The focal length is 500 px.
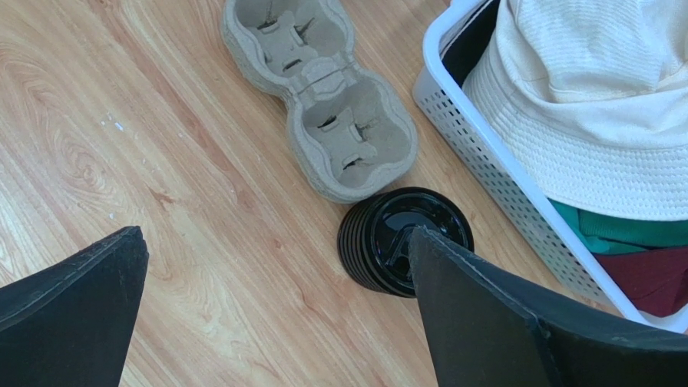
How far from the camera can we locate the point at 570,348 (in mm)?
72

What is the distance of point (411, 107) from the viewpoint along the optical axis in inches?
20.88

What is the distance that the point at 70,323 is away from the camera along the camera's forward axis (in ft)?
0.30

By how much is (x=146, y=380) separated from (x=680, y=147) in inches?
17.85

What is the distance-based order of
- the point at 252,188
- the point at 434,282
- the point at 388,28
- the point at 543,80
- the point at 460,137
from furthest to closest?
the point at 388,28 > the point at 460,137 > the point at 252,188 > the point at 543,80 > the point at 434,282

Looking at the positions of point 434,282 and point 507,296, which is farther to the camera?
point 434,282

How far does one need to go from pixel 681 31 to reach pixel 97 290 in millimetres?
432

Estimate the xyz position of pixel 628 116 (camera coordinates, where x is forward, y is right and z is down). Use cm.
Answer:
(40.1, 21.3, -5.9)

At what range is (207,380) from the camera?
41.6cm

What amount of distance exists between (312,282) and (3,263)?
10.38 inches

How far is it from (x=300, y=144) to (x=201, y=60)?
0.14 m

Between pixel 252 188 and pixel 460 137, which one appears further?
pixel 460 137

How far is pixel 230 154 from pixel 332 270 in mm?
145

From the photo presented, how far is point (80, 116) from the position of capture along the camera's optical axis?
40.6 cm

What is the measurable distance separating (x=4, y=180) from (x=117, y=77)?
0.13 meters

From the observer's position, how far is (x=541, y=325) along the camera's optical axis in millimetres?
81

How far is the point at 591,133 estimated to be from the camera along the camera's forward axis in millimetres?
416

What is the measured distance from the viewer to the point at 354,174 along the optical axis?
0.45 m

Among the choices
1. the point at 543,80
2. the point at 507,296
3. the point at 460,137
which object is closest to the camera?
the point at 507,296

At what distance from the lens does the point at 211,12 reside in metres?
0.47

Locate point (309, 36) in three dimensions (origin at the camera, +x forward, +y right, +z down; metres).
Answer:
(0.465, -0.034, -0.149)

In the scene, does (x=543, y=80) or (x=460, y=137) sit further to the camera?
(x=460, y=137)

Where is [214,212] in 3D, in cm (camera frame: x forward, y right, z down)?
(43.9, -11.8, 1.7)
